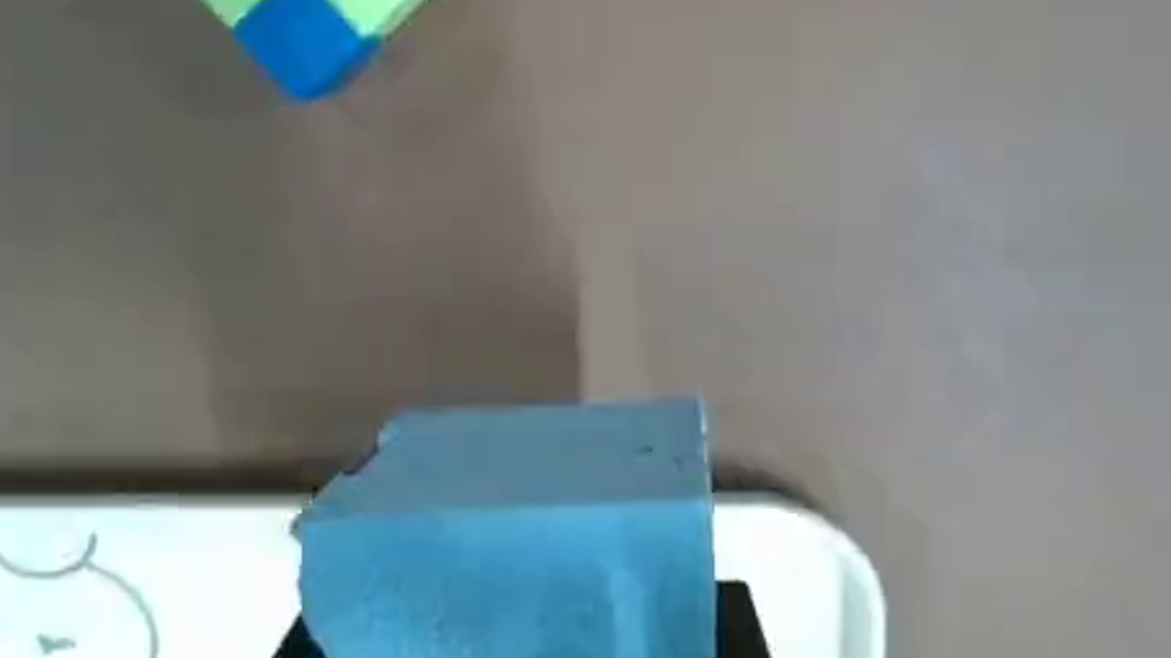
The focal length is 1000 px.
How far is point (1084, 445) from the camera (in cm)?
24.2
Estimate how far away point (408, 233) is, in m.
0.232
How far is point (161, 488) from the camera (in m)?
0.244
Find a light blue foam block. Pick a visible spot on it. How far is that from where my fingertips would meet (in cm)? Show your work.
Where the fingertips would meet: at (539, 620), depth ≈ 15.6 cm
Light blue foam block: at (506, 589), depth ≈ 12.5 cm
Forward = object depth - fingertip depth = 12.5 - 15.6 = -3.1 cm
Right of the fingertips ≈ -0.2 cm
Down from the fingertips ≈ -1.4 cm
Distance = sqrt(forward^2 + right^2 + down^2) = sqrt((-3.1)^2 + (-0.2)^2 + (-1.4)^2) = 3.4 cm
